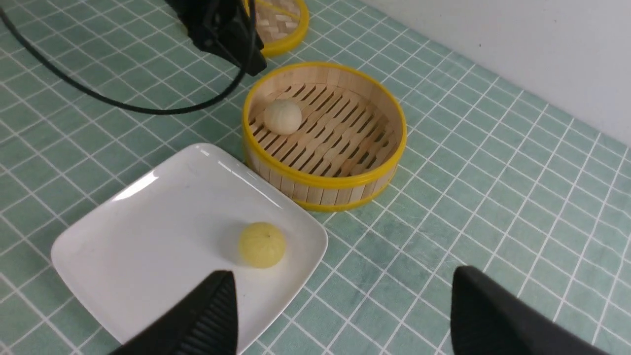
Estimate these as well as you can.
farther target (pixel [480, 151], pixel [150, 340])	pixel [480, 151]
dist pixel [433, 43] to pixel [85, 301]	719 mm
pixel [150, 340] → pixel [505, 285] length	553 mm
viewer distance to pixel [433, 43]	859 mm
camera depth of pixel [505, 285]	562 mm
